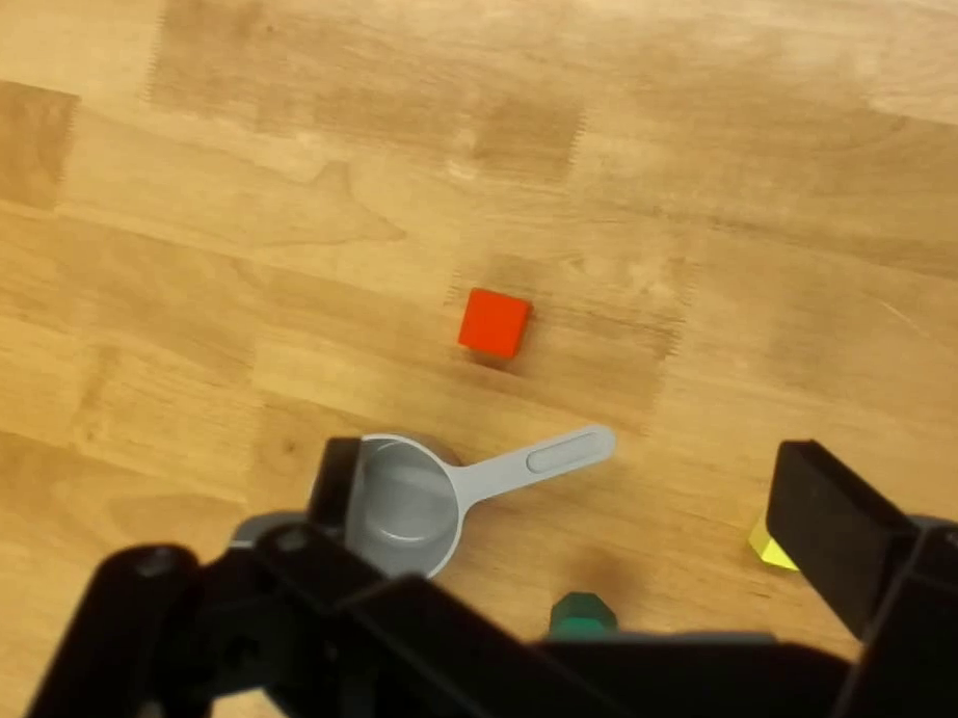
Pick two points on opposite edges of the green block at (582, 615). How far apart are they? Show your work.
Actual size ≈ 3.8 cm
Opposite edges: (551, 615), (615, 615)
Apparent size = 615 − 551 = 64 px
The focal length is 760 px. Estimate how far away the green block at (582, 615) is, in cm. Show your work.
Depth = focal length × actual size / apparent size = 760 × 3.8 / 64 = 45.1 cm
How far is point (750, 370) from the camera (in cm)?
42.1
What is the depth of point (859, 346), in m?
0.408
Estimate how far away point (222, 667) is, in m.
0.113
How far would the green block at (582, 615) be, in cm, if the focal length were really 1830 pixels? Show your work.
Depth = focal length × actual size / apparent size = 1830 × 3.8 / 64 = 108.7 cm
